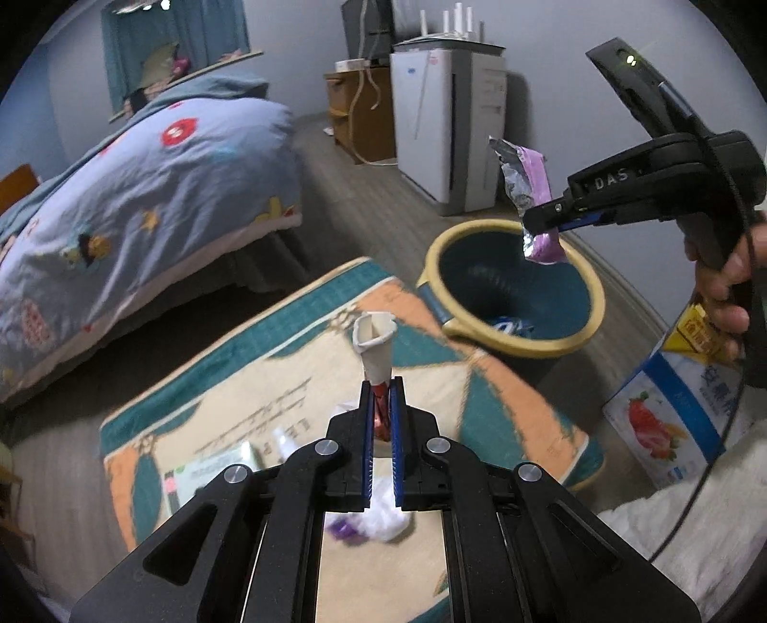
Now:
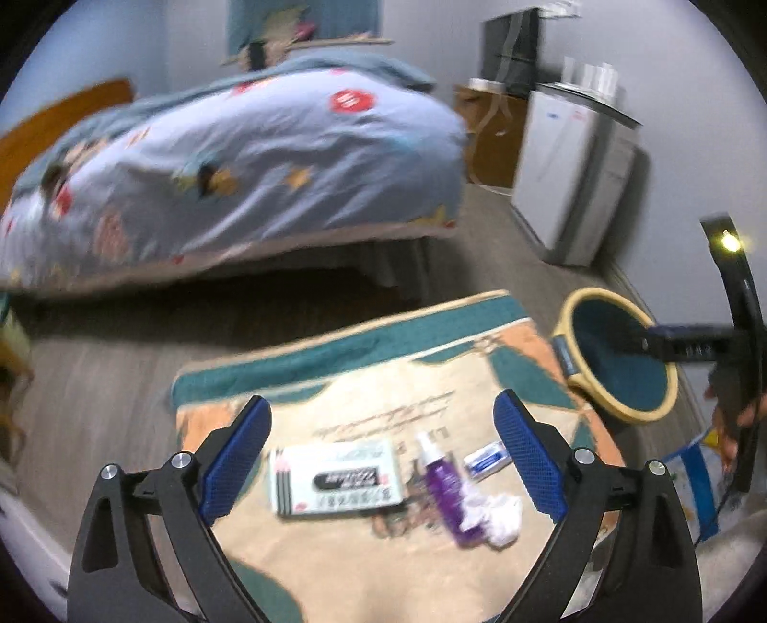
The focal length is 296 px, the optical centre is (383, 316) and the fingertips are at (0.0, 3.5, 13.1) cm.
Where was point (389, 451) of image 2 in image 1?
[248, 455]
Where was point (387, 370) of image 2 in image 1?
[245, 375]
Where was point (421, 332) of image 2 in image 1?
[275, 327]
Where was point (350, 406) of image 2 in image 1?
[218, 419]
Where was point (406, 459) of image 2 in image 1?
[273, 459]
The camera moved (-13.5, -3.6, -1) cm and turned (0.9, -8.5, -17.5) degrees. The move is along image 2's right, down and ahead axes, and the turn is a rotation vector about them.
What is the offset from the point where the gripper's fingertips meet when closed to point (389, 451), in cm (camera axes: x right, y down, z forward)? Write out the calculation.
In image 1: (248, 455)
Lens distortion: too large to triangulate
Estimated depth: about 27.3 cm
Right of the camera: about 0.5 cm
Down from the camera: about 13.4 cm
Offset = (right, down, depth) - fingertips = (0.5, 13.4, 27.3) - (0.0, 3.5, 13.1) = (0.5, 9.9, 14.2) cm
Between the fingers? no
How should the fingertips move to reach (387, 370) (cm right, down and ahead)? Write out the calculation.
In image 1: (245, 375)
Lens distortion: too large to triangulate
Estimated depth: about 35.6 cm
Right of the camera = (x - centre x) * depth / focal length = (387 - 383) * 35.6 / 296 = 0.5 cm
Down from the camera = (y - centre y) * depth / focal length = (370 - 316) * 35.6 / 296 = 6.5 cm
Offset = (right, down, depth) - fingertips = (0.5, 6.5, 35.6) - (0.0, 3.5, 13.1) = (0.5, 3.0, 22.5) cm
Between the fingers? no
